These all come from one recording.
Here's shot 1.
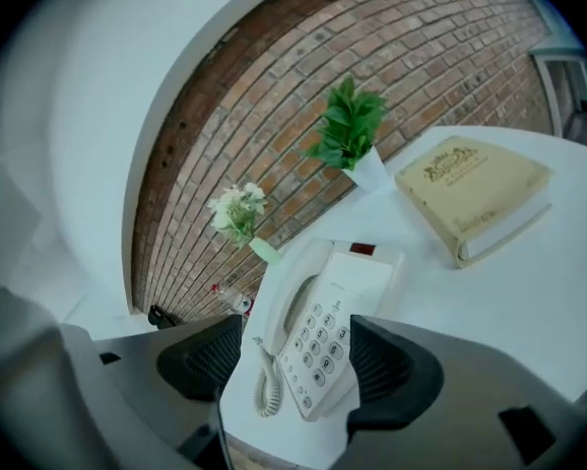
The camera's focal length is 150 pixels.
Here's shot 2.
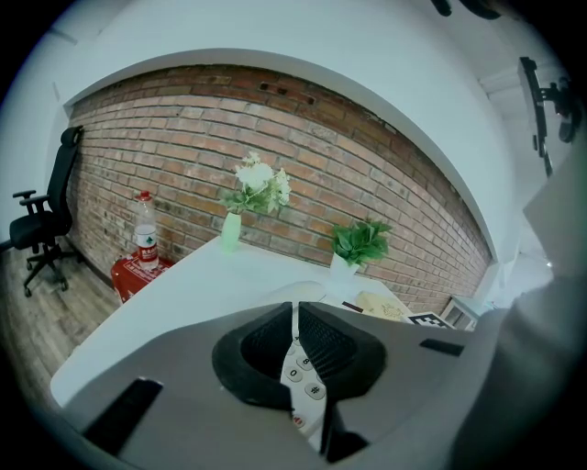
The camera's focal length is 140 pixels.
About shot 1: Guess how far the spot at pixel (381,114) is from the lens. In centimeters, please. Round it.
28

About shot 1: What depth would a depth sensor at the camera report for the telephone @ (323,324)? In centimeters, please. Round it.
16

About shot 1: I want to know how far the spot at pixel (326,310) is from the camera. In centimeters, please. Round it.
17

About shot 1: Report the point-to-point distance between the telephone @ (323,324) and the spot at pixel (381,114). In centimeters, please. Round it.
45

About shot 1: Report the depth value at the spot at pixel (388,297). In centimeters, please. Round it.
12

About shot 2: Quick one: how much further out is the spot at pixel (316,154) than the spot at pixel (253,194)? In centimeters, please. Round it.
16

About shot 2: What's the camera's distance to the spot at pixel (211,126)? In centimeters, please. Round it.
41

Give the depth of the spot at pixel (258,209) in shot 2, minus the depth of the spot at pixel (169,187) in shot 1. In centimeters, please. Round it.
-17

